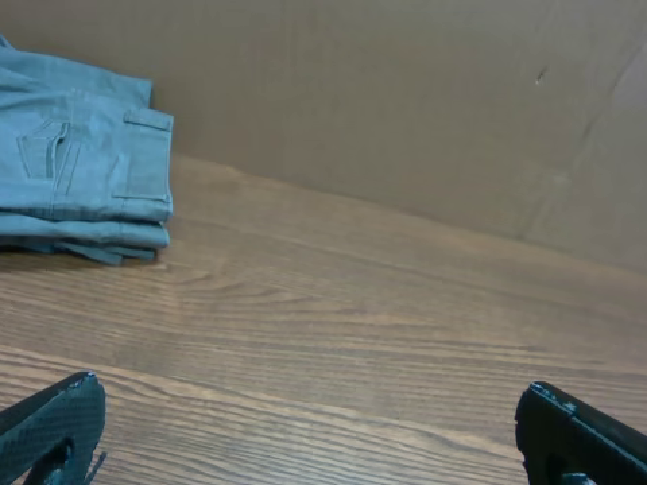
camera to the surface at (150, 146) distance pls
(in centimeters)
That's 45.5 cm.
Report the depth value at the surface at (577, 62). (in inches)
Depth: 21.2 in.
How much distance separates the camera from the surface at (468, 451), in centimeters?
Estimated at 30.6 cm.
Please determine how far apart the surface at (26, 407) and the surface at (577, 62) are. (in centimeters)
The distance is about 63.9 cm.
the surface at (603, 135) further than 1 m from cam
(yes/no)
no
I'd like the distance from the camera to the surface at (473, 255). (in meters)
0.581 m, roughly.
